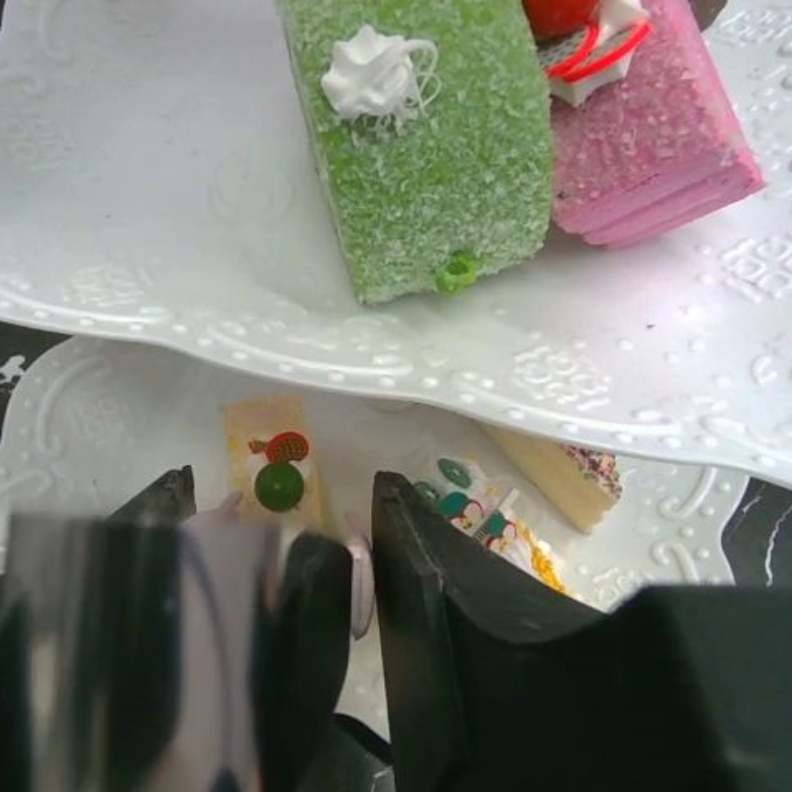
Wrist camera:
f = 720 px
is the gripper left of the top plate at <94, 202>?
no
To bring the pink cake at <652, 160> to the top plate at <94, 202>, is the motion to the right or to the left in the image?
left
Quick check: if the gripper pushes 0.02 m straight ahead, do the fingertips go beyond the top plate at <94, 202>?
no
